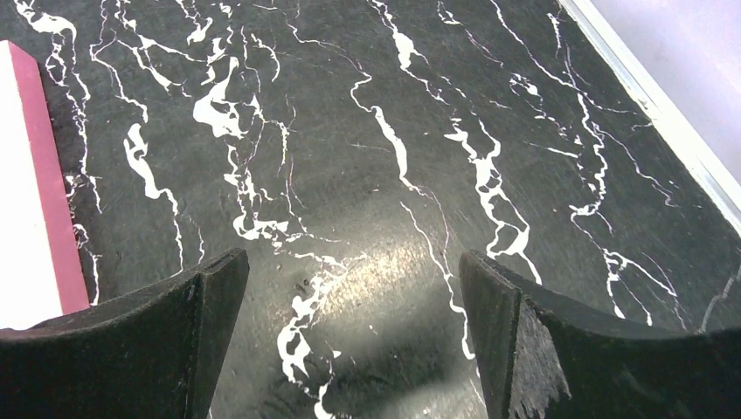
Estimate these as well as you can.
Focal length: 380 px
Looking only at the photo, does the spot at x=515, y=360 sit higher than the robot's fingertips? No.
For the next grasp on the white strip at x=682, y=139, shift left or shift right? With the gripper as reference, the white strip at x=682, y=139 sits to the right.
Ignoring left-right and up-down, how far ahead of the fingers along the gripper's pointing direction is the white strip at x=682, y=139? Counting only the direction the gripper points, the white strip at x=682, y=139 is ahead of the jaw tips by 9.4 cm.
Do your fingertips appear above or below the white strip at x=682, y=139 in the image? The fingertips appear below the white strip at x=682, y=139 in the image.
